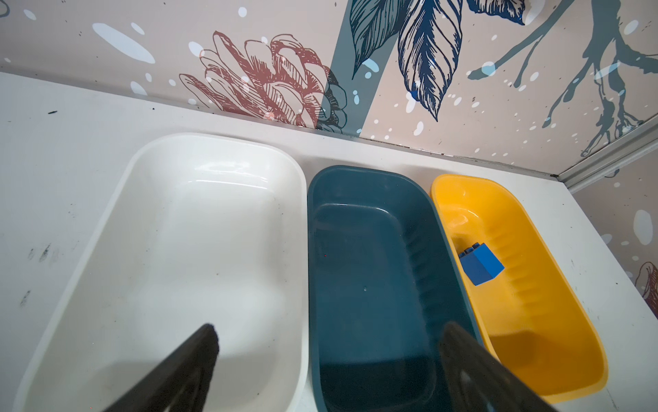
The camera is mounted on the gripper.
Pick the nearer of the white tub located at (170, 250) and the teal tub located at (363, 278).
The white tub is closer.

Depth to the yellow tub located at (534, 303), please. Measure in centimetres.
About 31.6 centimetres from the camera.

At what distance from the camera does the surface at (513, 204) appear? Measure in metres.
It's roughly 0.349 metres from the lens.

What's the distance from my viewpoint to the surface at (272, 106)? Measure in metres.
Roughly 0.396 metres from the viewpoint.

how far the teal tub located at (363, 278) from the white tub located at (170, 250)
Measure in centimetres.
Close to 21.4 centimetres.

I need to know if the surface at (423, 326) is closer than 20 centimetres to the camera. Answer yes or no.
no

